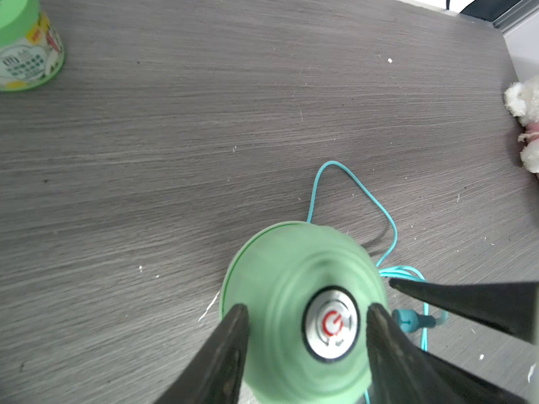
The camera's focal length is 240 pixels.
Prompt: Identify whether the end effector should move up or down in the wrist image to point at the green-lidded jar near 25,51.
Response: up

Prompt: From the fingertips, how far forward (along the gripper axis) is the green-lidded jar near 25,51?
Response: ~10.1 cm

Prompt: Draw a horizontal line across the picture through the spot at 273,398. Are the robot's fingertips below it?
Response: no

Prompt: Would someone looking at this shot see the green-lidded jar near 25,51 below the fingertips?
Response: no

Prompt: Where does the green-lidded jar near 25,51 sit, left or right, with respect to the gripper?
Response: left

